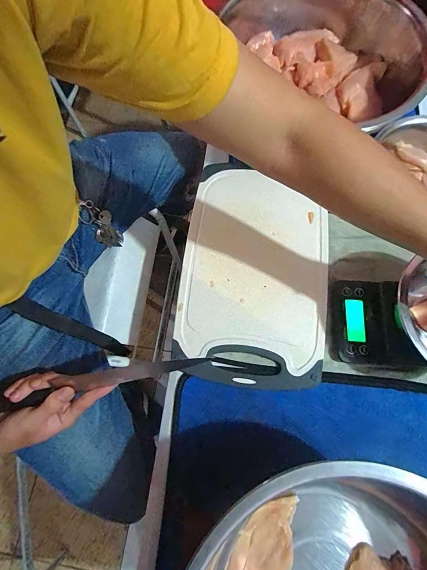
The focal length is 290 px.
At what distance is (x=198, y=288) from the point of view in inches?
18.26

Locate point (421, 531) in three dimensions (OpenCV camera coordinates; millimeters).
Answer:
(235, 278, 324)

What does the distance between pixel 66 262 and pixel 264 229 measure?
0.325m

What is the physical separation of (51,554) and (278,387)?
32.34 inches

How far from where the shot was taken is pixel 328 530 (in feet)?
1.214

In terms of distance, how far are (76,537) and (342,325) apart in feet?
2.969

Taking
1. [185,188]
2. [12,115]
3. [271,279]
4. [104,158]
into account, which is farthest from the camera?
[185,188]

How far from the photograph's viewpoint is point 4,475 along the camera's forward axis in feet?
2.665

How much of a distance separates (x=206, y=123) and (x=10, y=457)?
1.038 metres

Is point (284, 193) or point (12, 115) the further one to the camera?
point (284, 193)

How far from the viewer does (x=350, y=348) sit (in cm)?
43.4

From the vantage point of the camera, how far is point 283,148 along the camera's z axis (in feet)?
0.864

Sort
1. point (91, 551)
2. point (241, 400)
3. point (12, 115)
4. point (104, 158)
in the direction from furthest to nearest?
point (91, 551), point (104, 158), point (241, 400), point (12, 115)

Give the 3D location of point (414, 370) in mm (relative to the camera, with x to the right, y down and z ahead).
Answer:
(293, 124, 418)

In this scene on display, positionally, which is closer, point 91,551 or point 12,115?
point 12,115

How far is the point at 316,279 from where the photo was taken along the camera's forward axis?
1.526ft

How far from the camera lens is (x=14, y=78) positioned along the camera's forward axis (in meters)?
0.175

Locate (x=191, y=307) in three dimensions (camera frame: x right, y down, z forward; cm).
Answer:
(-3.4, 3.6, 45.4)

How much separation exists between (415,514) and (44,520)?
3.003 feet

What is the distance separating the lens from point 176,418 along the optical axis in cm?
41.1

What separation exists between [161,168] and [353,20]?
48.0 cm

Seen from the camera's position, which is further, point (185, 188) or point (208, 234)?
point (185, 188)

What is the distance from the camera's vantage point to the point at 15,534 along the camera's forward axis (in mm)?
771
